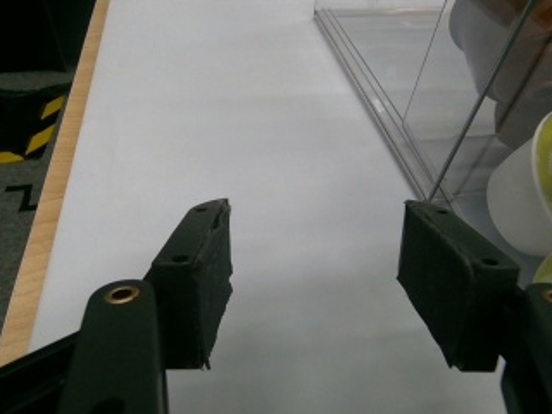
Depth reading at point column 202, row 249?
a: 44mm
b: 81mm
b
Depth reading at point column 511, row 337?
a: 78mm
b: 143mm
a
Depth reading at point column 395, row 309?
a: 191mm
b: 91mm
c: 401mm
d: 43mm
a
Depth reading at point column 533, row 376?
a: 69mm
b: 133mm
a
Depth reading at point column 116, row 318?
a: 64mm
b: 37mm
a
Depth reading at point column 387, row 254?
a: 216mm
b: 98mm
a
